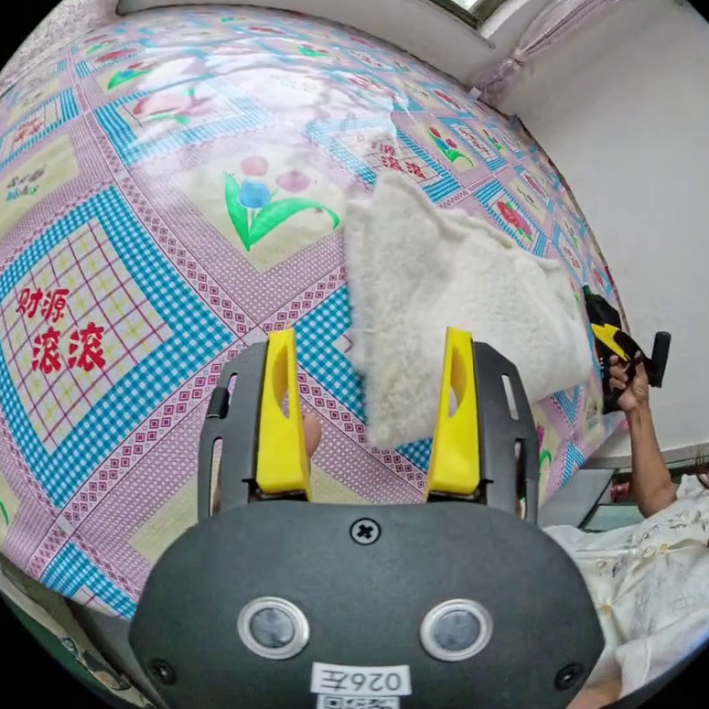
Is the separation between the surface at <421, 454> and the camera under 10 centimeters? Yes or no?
no
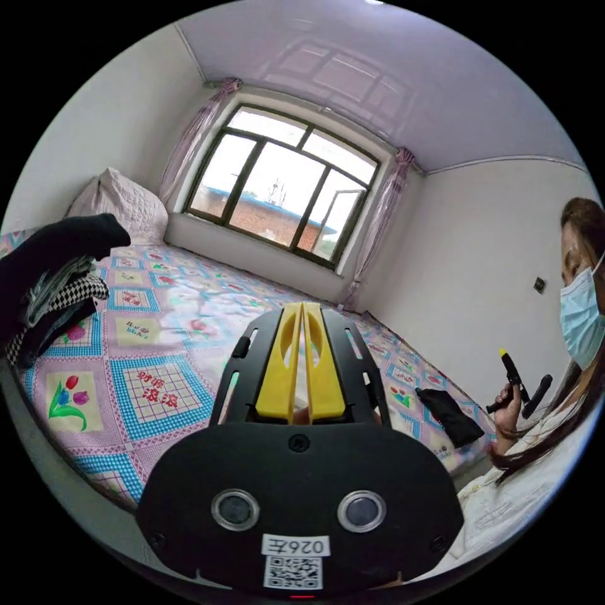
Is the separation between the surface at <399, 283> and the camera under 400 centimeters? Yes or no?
yes
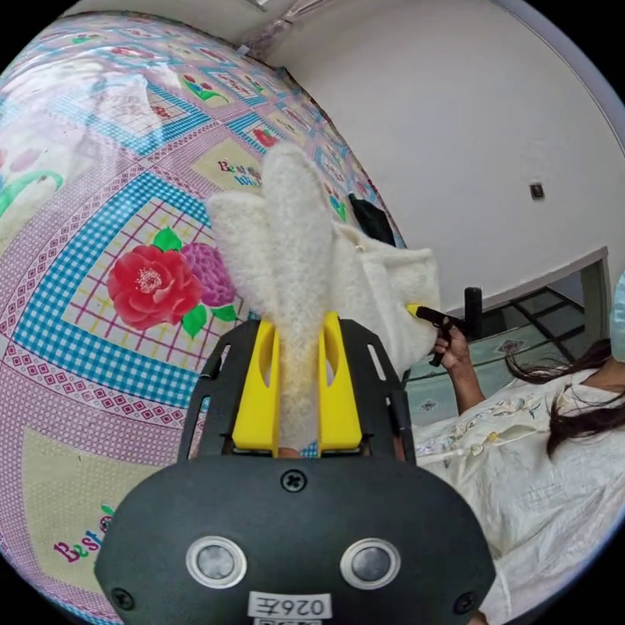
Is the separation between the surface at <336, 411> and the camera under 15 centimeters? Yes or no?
yes
